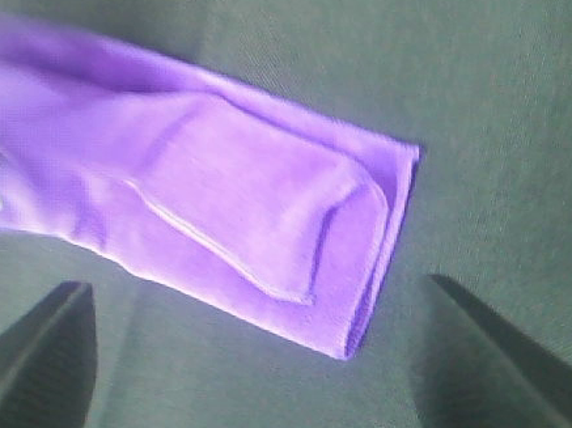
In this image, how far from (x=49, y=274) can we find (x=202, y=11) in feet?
0.665

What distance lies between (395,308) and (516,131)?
4.60 inches

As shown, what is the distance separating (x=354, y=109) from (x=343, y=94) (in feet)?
0.036

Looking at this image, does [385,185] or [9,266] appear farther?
[9,266]

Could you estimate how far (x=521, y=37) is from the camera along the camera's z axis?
36.1cm

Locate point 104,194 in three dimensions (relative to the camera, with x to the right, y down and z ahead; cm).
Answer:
(-11.8, -1.3, 41.8)

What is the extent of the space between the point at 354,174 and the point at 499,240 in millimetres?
84

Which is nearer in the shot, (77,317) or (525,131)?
(77,317)

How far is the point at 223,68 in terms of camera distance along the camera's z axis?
406 millimetres

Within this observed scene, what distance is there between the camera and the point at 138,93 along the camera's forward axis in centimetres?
41.3

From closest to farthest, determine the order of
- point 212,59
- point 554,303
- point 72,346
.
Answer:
point 72,346 < point 554,303 < point 212,59

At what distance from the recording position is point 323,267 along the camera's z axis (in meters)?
0.384

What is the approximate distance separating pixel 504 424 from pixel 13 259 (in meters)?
0.418

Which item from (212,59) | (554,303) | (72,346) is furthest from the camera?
(212,59)

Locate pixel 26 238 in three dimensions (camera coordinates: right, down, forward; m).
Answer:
(-0.177, 0.017, 0.444)

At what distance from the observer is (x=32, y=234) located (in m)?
0.443

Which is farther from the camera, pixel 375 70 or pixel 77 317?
pixel 375 70

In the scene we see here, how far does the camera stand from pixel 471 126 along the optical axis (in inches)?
14.43

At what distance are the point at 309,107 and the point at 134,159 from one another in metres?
0.116

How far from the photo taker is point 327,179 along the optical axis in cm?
38.2

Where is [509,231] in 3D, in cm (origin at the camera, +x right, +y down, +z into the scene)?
(11.9, 0.8, 36.2)

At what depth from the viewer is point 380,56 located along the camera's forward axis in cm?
38.1

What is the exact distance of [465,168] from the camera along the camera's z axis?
1.206ft
